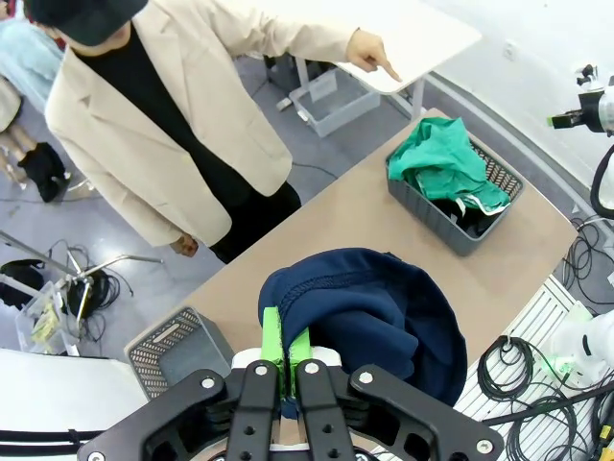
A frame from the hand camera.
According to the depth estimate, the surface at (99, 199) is 7.7 feet from the camera.
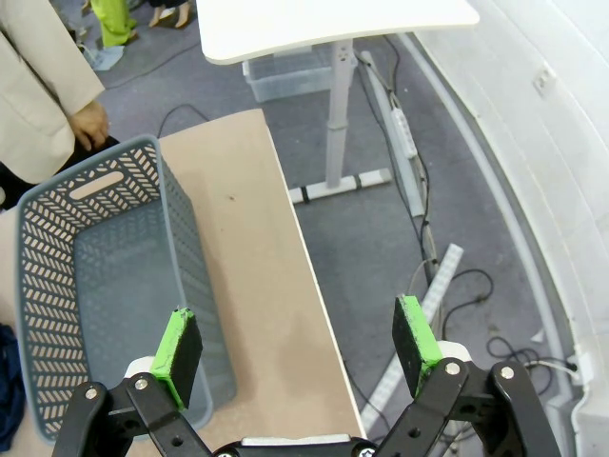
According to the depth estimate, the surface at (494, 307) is 4.0 feet from the camera.
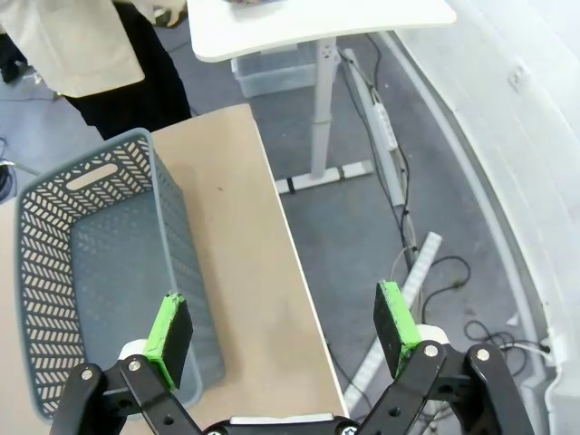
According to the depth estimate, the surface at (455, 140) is 4.8 feet from the camera.
